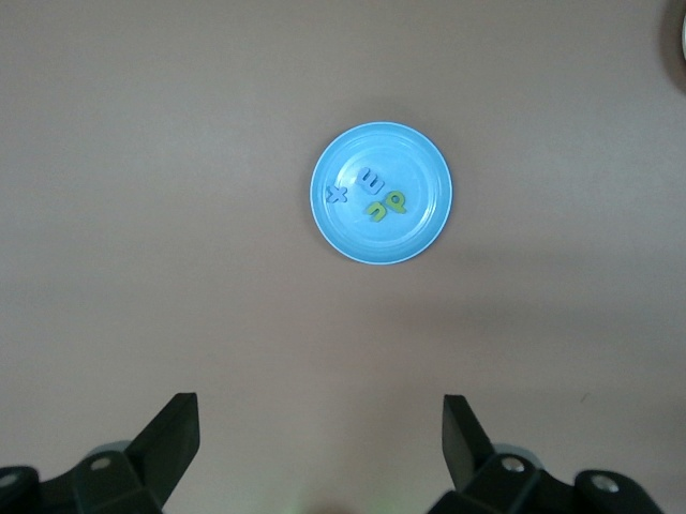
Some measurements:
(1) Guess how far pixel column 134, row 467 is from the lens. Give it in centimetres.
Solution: Approximately 11.1 centimetres.
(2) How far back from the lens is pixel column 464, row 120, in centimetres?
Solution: Approximately 59.0 centimetres.
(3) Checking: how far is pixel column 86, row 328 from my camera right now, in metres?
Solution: Approximately 0.658 metres.
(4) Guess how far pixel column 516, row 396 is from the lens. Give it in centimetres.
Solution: Approximately 65.4 centimetres.
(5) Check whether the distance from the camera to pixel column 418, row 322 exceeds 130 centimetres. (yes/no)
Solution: No.
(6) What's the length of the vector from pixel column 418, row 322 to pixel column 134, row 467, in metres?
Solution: Approximately 0.556 metres.
